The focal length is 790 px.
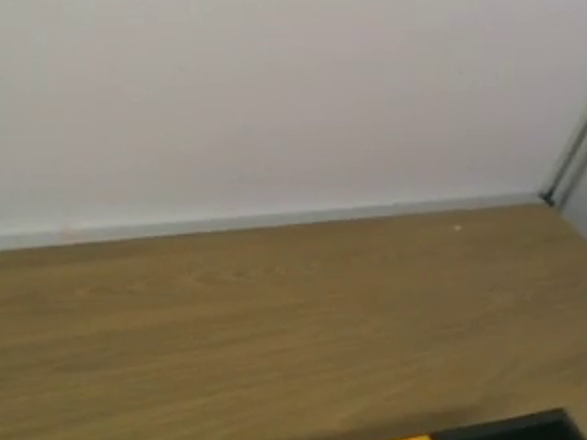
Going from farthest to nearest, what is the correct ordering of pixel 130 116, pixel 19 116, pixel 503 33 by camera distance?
pixel 503 33
pixel 130 116
pixel 19 116

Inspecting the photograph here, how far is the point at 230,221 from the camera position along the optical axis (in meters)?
0.76

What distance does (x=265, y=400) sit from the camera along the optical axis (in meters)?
0.60

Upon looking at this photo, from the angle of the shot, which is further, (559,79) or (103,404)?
(559,79)

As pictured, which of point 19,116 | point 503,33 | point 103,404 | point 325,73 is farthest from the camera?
point 503,33

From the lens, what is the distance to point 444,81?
0.80m

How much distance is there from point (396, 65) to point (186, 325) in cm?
31.6

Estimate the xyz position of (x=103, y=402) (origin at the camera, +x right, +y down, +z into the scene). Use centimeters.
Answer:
(-13.0, 12.5, 55.7)

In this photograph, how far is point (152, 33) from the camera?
1.984 feet

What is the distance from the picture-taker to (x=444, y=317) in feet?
2.43

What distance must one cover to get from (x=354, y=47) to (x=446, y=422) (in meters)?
0.33

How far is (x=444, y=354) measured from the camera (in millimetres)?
700

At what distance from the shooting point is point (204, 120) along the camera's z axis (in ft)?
2.24

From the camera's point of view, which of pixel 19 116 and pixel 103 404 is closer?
pixel 103 404

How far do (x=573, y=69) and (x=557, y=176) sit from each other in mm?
174

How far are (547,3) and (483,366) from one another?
376 millimetres

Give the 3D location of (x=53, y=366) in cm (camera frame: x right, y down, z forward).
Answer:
(-16.8, 10.2, 56.9)

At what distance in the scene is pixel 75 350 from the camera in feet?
1.93

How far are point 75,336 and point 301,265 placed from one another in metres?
0.23

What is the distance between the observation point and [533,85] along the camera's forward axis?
0.87m

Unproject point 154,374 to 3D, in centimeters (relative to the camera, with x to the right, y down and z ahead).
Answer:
(-10.1, 11.1, 58.8)

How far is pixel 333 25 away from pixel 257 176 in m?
0.17
